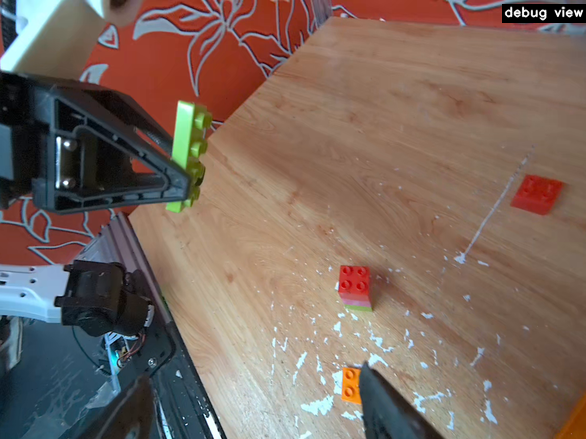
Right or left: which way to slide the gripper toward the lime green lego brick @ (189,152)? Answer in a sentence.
Compared with the jaws, the lime green lego brick @ (189,152) is off to the left.

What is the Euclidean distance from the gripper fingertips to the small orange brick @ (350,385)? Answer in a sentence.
The gap from the gripper tips to the small orange brick @ (350,385) is around 9.9 inches.

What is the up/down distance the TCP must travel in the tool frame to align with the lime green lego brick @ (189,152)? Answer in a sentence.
In the wrist camera image, the vertical offset of the lime green lego brick @ (189,152) from the gripper's pointing line is 2.2 inches up.

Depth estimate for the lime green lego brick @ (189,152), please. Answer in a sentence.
Looking through the camera, the lime green lego brick @ (189,152) is about 6.4 inches away.

